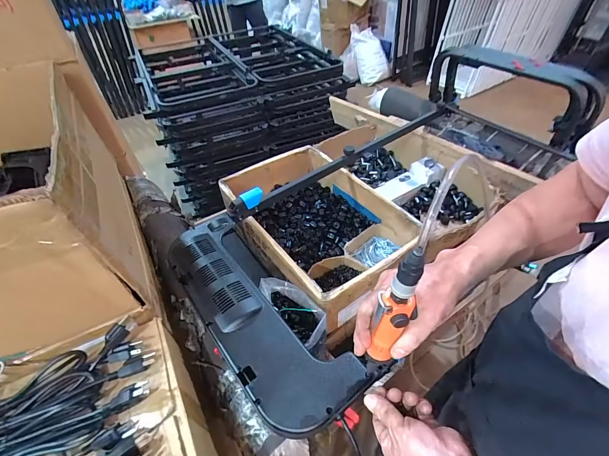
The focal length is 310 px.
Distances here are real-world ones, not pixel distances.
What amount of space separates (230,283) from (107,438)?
0.284 meters

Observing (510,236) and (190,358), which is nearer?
(510,236)

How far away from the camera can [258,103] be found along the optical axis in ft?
5.473

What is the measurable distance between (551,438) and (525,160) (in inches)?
35.52

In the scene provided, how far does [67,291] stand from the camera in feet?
1.510

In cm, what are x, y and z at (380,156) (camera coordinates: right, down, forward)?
(29.4, -27.7, 122.0)

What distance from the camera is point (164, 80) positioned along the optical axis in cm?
226.4

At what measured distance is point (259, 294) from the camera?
0.596m

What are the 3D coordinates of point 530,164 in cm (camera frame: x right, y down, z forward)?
(67.0, -18.8, 92.9)

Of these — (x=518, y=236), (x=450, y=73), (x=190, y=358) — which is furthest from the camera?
(x=450, y=73)

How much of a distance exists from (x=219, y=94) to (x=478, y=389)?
1.609 m

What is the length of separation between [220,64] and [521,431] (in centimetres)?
242.7

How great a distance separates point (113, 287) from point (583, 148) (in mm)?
661

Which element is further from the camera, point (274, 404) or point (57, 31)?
point (57, 31)

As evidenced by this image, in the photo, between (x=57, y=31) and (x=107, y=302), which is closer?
(x=107, y=302)

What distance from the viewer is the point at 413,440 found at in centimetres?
37.7

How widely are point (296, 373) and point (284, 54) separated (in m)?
2.259

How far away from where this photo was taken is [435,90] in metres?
1.200

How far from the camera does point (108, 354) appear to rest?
1.635ft

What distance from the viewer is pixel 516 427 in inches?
11.98

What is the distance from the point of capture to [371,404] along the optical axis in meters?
0.444

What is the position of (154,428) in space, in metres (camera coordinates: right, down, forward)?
(-0.215, 0.288, 0.448)

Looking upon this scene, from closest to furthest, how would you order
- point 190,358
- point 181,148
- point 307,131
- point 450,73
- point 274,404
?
point 274,404 < point 190,358 < point 450,73 < point 181,148 < point 307,131
